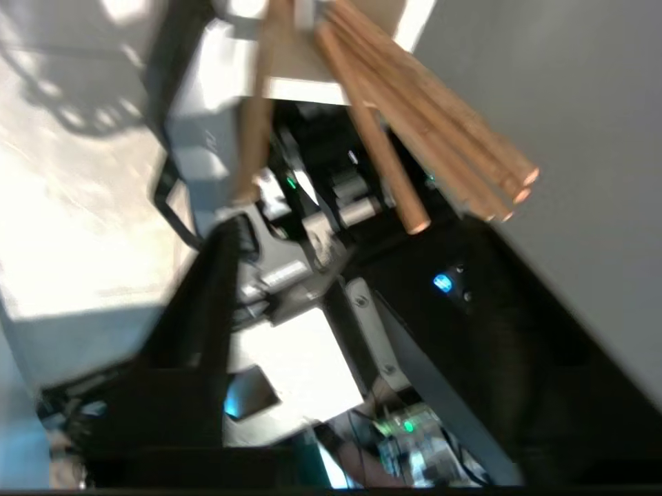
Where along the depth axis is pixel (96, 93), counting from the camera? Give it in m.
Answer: Around 0.678 m.
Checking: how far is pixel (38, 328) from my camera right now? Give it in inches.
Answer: Pixel (38, 328) sits about 38.4 in away.
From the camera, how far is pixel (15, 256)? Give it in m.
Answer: Close to 0.820 m.
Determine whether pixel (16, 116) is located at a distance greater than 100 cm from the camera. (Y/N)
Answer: N
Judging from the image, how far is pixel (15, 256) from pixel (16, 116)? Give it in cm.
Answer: I get 29.6 cm.
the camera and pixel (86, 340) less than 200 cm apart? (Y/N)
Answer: Y
